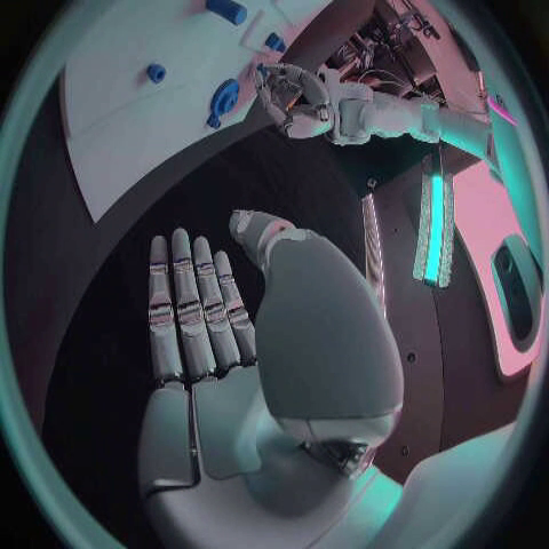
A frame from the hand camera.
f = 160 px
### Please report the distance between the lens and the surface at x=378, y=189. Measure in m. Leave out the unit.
2.42

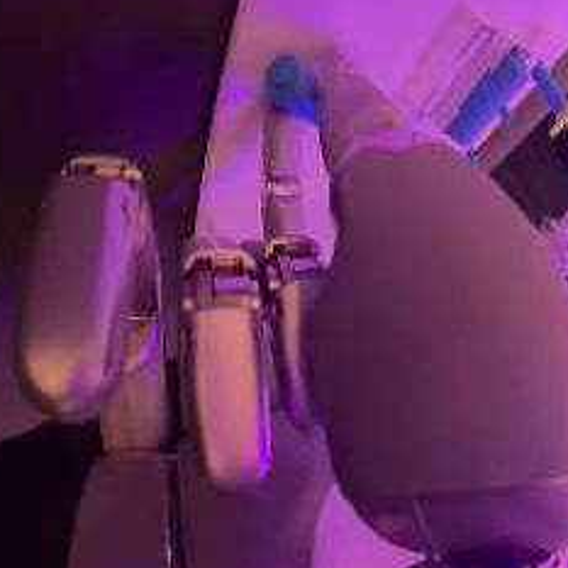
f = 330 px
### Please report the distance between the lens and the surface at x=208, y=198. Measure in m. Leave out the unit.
0.16

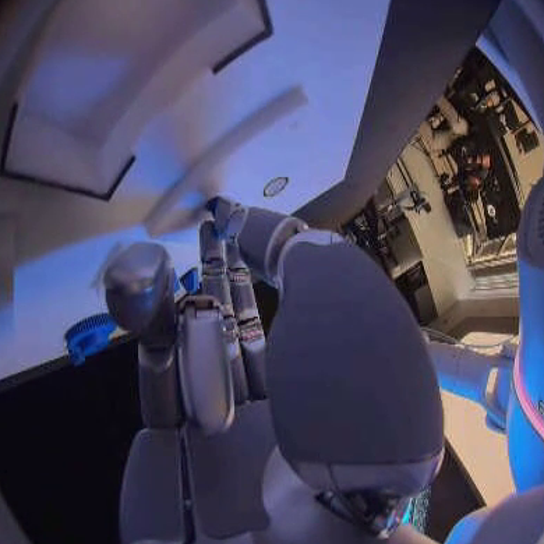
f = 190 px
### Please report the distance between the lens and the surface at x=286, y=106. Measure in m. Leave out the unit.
0.08

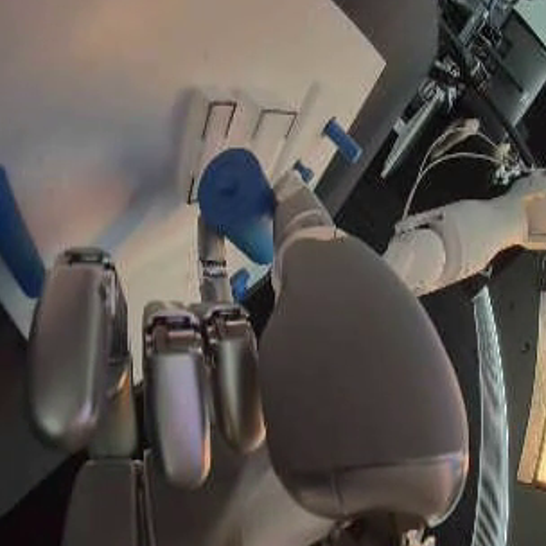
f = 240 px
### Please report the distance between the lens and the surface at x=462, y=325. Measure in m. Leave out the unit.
2.01

